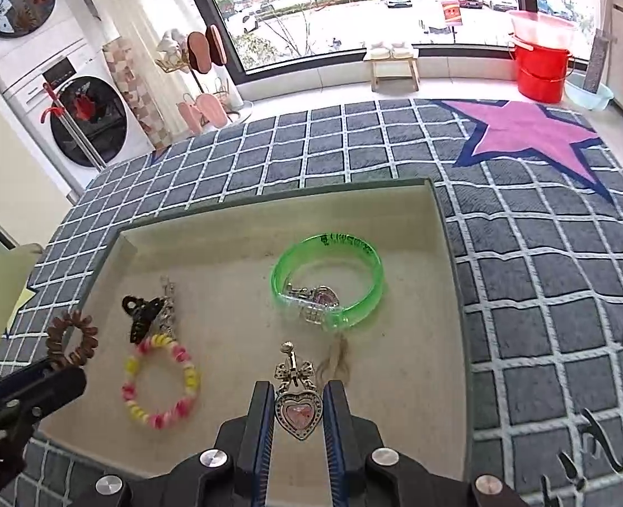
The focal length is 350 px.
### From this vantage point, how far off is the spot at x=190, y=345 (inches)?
Roughly 8.9 inches

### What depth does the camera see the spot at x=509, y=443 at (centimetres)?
Roughly 13.8 centimetres

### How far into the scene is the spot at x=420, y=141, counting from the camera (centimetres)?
Roughly 32.6 centimetres

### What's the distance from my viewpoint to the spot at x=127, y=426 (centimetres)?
Roughly 19.4 centimetres

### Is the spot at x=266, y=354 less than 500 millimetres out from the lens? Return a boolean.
True

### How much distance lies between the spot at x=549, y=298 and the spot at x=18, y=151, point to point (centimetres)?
Roughly 131.8 centimetres

